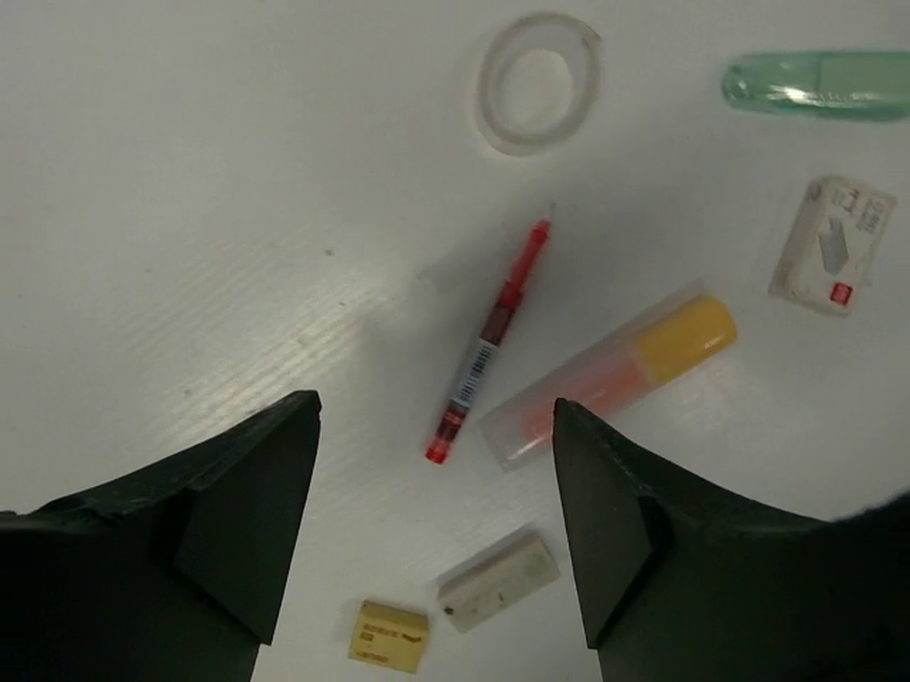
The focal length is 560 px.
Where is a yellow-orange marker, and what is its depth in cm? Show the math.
Position in the image: (612, 377)
Edge pixels: (489, 448), (726, 304)
Size in the image = √((726 - 489)² + (448 - 304)²) = 277 px
True size ≈ 11.9 cm
Distance from the camera = focal length · true size / size in the image = 560 · 11.9 / 277 = 24.1 cm
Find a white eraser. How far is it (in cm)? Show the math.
Position in the image: (832, 245)
Edge pixels: (808, 304), (857, 182)
Size in the image = √((857 - 808)² + (304 - 182)²) = 131 px
True size ≈ 5.5 cm
Distance from the camera = focal length · true size / size in the image = 560 · 5.5 / 131 = 23.5 cm
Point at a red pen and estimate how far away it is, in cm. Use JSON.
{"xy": [489, 348], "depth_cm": 24.1}
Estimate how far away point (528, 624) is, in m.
0.261
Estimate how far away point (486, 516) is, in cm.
25.5
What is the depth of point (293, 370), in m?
0.246
